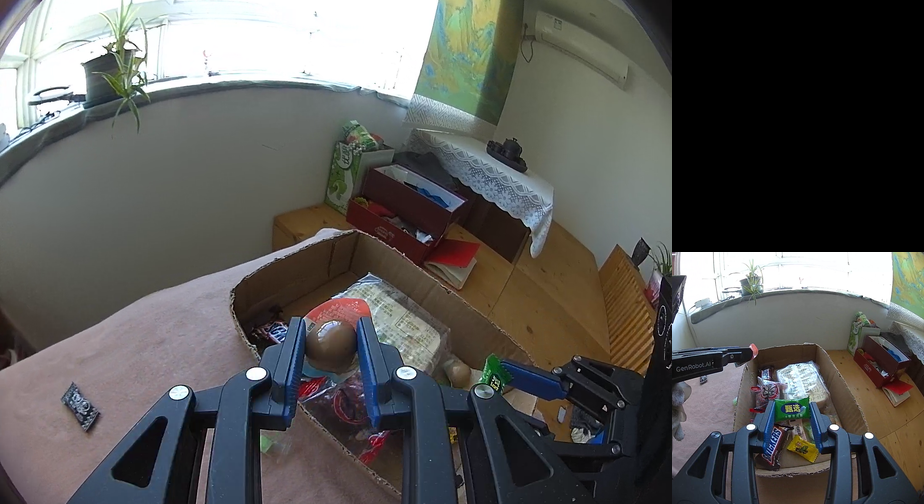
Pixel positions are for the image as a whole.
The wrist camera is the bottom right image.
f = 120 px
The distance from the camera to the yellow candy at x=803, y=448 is 15.4 cm.
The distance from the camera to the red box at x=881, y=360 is 56.9 cm.
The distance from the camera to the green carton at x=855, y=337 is 72.5 cm.
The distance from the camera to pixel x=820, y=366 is 28.7 cm.
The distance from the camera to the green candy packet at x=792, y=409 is 11.5 cm.
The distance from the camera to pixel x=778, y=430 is 16.6 cm.
